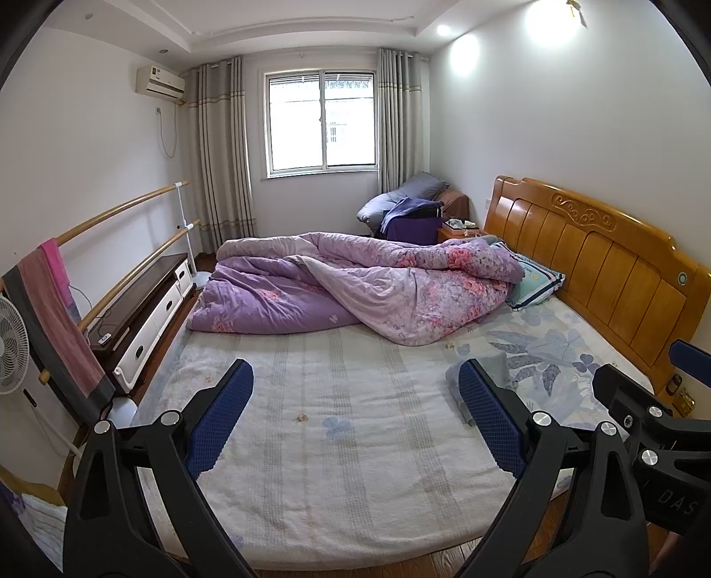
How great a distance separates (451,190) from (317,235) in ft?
5.95

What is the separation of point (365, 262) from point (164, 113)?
9.428 ft

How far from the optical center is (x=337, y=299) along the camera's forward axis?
3.940 feet

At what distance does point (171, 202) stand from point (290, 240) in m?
2.00

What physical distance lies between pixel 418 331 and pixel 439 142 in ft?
9.22

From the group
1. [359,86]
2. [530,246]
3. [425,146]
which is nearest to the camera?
[530,246]

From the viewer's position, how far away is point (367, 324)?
113.3 centimetres

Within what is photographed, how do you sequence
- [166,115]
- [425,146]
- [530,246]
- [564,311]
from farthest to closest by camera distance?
[425,146] → [166,115] → [530,246] → [564,311]

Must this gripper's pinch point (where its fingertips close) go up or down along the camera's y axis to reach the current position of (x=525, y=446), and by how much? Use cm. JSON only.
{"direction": "down", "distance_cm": 1.8}

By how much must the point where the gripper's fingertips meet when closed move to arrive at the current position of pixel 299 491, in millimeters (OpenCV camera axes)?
(-143, 487, 409)

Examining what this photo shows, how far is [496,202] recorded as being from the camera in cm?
189.9

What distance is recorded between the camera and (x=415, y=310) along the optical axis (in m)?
1.14

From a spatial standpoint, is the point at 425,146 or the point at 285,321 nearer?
the point at 285,321

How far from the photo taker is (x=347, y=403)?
811 millimetres

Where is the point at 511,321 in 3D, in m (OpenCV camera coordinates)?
(0.753, 0.167, 1.165)

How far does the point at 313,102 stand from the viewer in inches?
111.28

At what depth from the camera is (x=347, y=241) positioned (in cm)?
161.0

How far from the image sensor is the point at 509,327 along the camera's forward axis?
111.9 cm

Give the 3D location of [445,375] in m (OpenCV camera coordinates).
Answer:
(0.321, 0.317, 0.902)

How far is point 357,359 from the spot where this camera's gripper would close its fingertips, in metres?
0.90

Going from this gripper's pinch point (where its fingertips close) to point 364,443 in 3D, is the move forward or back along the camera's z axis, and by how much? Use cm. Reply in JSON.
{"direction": "forward", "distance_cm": 55.1}

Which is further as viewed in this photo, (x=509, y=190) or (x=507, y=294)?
(x=509, y=190)

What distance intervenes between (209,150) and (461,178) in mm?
2923

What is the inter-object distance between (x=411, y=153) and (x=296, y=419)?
3.34 meters

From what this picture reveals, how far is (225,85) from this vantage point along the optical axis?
2292 millimetres

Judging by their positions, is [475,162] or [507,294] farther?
[475,162]

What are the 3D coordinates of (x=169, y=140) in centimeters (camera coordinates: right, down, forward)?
(-214.7, -168.8, 225.6)
